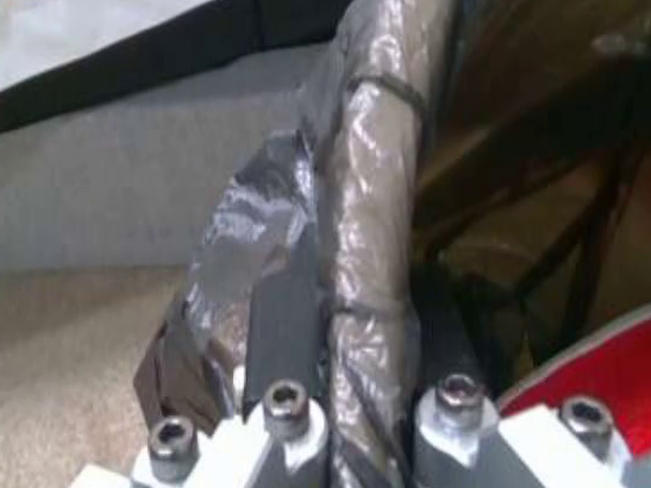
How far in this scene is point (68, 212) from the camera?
588 millimetres

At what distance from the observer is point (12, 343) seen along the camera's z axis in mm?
614

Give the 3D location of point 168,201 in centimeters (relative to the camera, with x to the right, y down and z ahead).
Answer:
(-15.8, -3.2, 57.5)

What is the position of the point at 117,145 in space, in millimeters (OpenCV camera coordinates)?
(-194, -69, 529)

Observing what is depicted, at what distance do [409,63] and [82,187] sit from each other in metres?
0.509

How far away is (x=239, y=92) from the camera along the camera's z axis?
19.41 inches

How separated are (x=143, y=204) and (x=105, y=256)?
9.5cm

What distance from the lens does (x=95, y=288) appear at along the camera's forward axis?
2.105 feet

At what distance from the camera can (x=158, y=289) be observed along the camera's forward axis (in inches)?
24.97

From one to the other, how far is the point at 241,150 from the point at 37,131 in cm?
18.7

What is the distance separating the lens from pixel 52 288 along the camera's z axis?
646mm

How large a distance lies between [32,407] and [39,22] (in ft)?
1.064

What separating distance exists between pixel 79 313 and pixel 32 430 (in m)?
0.107

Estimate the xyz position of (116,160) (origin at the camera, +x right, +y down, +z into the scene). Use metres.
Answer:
(-0.199, -0.060, 0.540)

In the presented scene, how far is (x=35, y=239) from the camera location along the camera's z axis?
61.8cm

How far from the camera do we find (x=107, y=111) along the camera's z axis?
1.652ft

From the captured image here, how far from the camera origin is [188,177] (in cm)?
55.3
